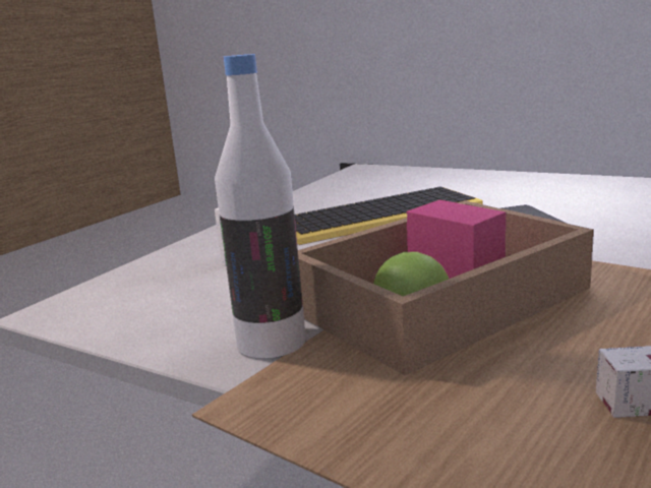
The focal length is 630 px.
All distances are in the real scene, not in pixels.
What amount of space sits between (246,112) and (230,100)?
0.02 metres

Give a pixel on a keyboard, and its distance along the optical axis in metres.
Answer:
(368,214), 1.086 metres

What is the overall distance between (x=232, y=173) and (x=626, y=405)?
0.40 metres

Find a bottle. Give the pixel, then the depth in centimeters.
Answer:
(257, 225), 61.2 centimeters

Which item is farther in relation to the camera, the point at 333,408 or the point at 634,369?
the point at 333,408

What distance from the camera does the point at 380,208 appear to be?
3.657 feet

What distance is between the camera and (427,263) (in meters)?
0.66

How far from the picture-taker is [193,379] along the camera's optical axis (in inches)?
24.91

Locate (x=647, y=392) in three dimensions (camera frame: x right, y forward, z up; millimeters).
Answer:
(260, 511, -120)

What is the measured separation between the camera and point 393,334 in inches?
23.80

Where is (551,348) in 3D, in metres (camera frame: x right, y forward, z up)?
(0.227, 0.635, -0.104)

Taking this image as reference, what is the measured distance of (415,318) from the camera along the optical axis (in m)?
0.60

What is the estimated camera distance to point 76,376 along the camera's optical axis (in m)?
2.04

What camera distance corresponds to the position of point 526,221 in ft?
2.63

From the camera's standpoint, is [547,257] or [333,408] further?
[547,257]

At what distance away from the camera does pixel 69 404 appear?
188.4 cm

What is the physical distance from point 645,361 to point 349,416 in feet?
0.81

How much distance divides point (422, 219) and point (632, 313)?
0.25 meters

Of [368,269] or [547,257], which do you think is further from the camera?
[368,269]
